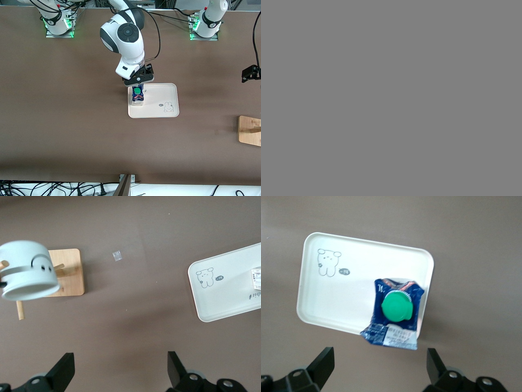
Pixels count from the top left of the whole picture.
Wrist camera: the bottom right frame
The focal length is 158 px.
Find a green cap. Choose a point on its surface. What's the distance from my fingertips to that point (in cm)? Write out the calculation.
Where the fingertips would meet: at (382, 352), depth ≈ 16.4 cm
Green cap: at (397, 307), depth ≈ 16.5 cm
Ahead = object depth - fingertip depth = 16.5 - 16.4 = 0.1 cm
Right of the fingertips ≈ 1.6 cm
Down from the fingertips ≈ -4.6 cm
Distance = sqrt(ahead^2 + right^2 + down^2) = sqrt(0.1^2 + 1.6^2 + (-4.6)^2) = 4.9 cm
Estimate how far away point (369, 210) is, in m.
0.359
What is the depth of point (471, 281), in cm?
35.1
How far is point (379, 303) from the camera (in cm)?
17.7
